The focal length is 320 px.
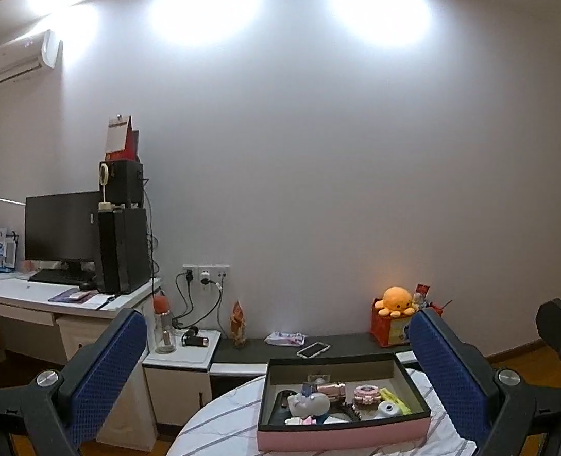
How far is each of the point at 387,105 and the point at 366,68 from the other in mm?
233

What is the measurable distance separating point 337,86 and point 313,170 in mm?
465

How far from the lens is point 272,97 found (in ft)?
4.914

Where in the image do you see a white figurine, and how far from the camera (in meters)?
[309,405], 0.472 meters

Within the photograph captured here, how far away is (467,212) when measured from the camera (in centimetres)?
156.8

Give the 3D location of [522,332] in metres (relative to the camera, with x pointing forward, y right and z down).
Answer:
(1.635, 1.667, 0.732)

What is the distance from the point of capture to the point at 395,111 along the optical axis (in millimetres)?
1522

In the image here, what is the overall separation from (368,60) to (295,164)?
2.348 feet

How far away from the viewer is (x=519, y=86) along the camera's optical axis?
1.534m

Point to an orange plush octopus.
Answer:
[396,302]

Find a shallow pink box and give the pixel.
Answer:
(335, 438)

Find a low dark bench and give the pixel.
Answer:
(242,351)

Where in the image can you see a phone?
[312, 349]

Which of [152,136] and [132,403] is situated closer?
[132,403]

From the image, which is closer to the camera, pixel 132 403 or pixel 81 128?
pixel 132 403

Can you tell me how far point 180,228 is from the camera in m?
1.522

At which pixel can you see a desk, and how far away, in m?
(26, 297), 1.026 m

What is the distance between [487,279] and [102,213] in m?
2.054

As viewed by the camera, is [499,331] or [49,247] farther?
[499,331]

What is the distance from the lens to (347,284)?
156.7 centimetres

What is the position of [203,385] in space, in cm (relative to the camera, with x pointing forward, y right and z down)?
(118.7, -31.7, 65.9)

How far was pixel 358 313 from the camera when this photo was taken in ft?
5.179

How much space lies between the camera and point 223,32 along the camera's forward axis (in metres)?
1.466
